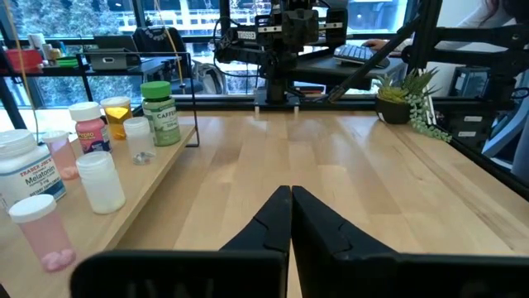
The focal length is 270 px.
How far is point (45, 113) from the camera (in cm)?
268.1
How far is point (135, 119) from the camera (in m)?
0.379
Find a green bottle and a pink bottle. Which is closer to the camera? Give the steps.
Green bottle: at (159, 103), depth ≈ 42.4 cm
Pink bottle: at (34, 213), depth ≈ 20.4 cm
Comparison: 20.4 < 42.4
Closer to the camera: pink bottle
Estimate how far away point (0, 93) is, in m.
2.029
